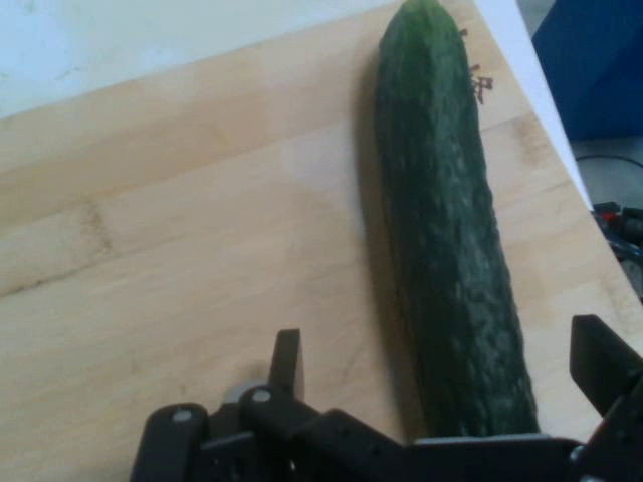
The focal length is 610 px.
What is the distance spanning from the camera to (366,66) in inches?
10.01

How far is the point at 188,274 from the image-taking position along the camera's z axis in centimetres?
22.1

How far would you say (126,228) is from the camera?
22.4 centimetres

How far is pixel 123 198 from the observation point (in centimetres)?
22.7

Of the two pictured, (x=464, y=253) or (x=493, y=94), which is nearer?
(x=464, y=253)

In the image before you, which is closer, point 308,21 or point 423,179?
point 423,179

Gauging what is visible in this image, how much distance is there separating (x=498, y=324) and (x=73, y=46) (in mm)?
203

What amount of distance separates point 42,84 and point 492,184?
7.28 inches

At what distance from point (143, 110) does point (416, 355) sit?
0.140 meters

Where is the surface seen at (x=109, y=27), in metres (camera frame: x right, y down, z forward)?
(-0.091, -0.091, 0.261)

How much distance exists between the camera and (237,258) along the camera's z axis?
0.224m

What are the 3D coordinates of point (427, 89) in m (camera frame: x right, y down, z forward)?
(0.037, -0.052, 0.212)

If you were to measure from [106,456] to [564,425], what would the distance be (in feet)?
0.510

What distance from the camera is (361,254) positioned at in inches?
9.03

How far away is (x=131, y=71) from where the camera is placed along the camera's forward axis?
253 millimetres

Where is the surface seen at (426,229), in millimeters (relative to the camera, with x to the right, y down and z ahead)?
(35, -4, 201)

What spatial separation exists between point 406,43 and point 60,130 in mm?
134

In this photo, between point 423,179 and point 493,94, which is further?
point 493,94

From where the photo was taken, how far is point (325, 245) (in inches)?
9.02

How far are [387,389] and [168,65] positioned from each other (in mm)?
158

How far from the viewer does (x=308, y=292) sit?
0.732 feet
